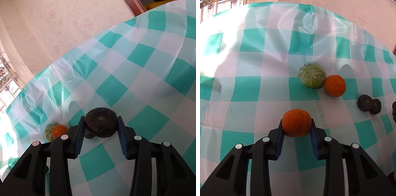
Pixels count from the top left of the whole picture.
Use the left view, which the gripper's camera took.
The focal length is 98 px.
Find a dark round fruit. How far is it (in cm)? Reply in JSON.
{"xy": [101, 123], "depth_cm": 10.3}
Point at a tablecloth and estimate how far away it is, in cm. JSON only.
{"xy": [148, 72], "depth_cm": 18.1}
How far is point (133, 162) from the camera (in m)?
0.108
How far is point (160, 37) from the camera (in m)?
0.165
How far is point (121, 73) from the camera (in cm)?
22.1
